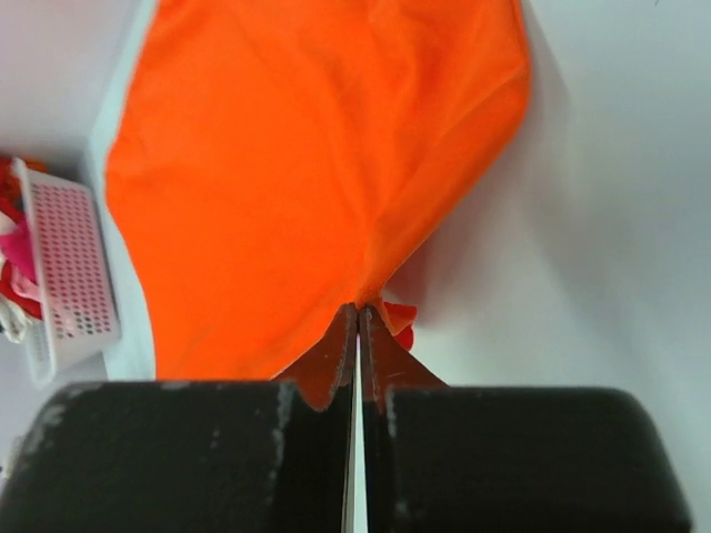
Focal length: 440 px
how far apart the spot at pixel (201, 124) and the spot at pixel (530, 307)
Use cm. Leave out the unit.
34.6
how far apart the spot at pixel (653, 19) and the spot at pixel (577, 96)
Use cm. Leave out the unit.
3.6
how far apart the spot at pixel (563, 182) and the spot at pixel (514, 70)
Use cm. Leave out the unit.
5.6
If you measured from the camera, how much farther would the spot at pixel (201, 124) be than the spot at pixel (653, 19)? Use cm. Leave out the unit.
24.5
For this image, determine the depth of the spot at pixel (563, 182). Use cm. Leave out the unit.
19.9
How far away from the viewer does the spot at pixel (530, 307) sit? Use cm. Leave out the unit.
21.6
